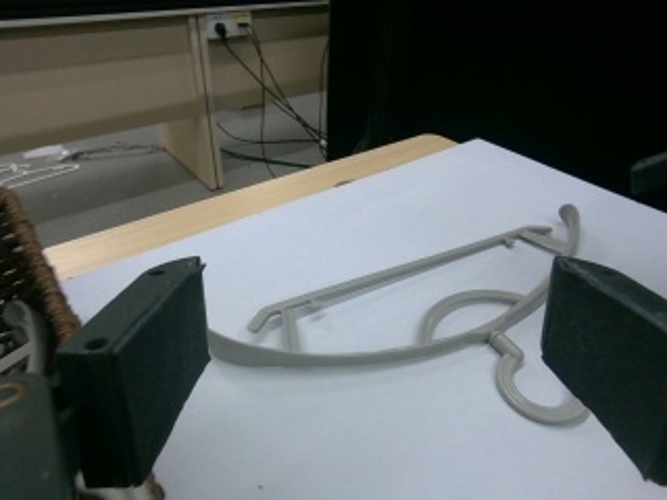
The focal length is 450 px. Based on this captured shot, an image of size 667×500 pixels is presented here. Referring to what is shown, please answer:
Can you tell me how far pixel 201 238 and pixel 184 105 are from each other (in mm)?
1308

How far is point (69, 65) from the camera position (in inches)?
53.63

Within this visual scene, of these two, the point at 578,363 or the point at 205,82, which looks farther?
the point at 205,82

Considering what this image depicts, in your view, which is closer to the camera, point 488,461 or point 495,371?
point 488,461

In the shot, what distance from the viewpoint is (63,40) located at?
4.326ft

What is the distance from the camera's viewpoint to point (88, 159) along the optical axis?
6.799 feet

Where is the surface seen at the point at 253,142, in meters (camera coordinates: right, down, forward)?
(-0.382, -0.512, 2.165)

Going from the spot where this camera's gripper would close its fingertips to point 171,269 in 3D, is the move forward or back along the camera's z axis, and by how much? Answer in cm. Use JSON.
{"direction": "back", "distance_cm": 2.0}

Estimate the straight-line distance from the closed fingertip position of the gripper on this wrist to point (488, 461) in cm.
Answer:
22.8

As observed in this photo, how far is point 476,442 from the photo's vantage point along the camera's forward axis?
0.960 feet

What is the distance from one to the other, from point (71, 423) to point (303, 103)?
2.10m

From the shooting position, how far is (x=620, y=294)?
81 mm

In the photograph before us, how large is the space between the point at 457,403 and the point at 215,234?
0.29 m

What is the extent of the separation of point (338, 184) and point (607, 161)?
0.71m

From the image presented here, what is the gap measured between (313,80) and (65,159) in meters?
1.20

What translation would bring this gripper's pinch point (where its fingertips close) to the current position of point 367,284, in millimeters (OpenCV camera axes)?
(20, 24, 301)

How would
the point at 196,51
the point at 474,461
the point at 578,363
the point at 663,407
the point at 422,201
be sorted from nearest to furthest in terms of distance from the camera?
1. the point at 663,407
2. the point at 578,363
3. the point at 474,461
4. the point at 422,201
5. the point at 196,51

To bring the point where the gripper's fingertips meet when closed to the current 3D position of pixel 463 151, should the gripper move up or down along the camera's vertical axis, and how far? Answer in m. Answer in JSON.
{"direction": "up", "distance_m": 0.152}

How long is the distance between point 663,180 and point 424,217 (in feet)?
0.77

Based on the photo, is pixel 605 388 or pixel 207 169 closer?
pixel 605 388

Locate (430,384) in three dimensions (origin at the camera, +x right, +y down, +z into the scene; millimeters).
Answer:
(71, 98, 329)

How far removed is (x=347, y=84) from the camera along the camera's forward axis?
1.49 metres

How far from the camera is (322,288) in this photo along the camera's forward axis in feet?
1.36

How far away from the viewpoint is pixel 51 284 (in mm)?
227

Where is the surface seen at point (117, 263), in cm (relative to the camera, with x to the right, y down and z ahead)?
(-20.6, 1.3, 43.4)

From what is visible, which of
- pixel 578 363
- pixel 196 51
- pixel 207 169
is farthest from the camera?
pixel 207 169

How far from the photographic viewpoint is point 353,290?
0.41 metres
